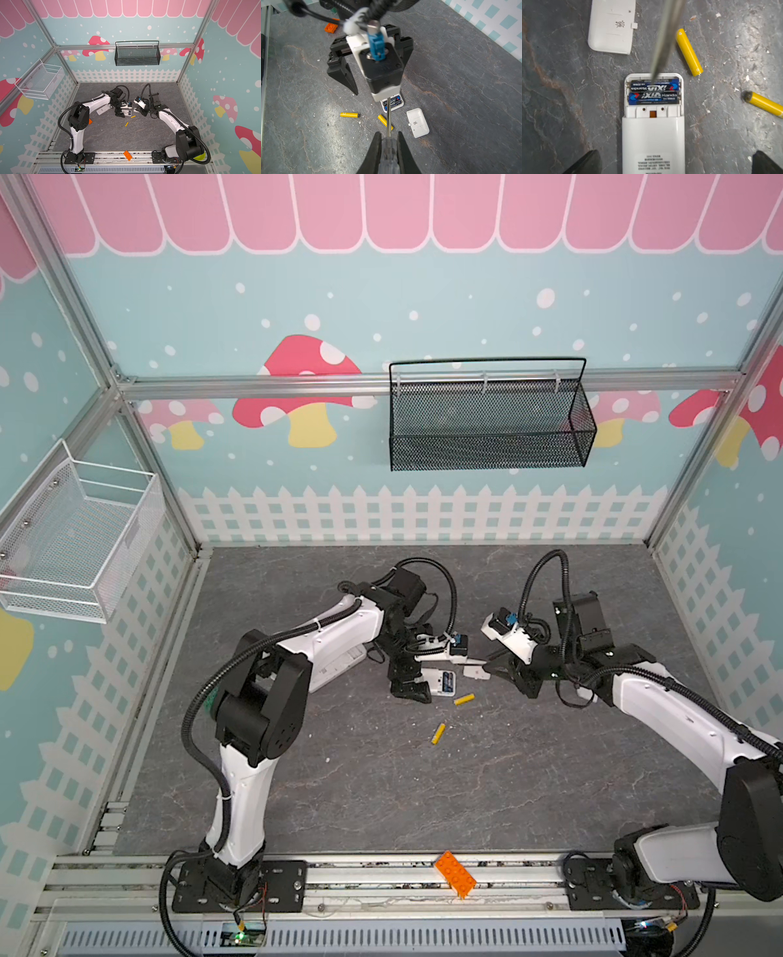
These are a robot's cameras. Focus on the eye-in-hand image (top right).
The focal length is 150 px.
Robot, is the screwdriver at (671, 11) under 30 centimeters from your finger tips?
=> yes
